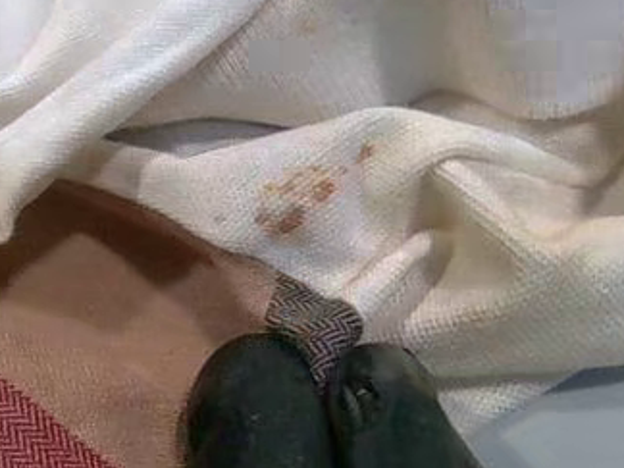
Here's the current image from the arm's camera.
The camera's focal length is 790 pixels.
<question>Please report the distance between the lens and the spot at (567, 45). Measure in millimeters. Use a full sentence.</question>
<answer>The spot at (567, 45) has a depth from the camera of 92 mm.</answer>
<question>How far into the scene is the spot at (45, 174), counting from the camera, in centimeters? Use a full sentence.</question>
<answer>The spot at (45, 174) appears at a camera distance of 9.6 cm.</answer>
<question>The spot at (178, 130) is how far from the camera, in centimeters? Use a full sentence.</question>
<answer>Relative to the camera, the spot at (178, 130) sits at a depth of 11.1 cm.</answer>
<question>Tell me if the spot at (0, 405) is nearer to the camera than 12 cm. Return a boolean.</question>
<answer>true</answer>
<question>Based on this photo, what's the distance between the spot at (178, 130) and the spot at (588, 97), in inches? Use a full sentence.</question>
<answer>A string stretched from the spot at (178, 130) to the spot at (588, 97) would measure 2.1 in.</answer>
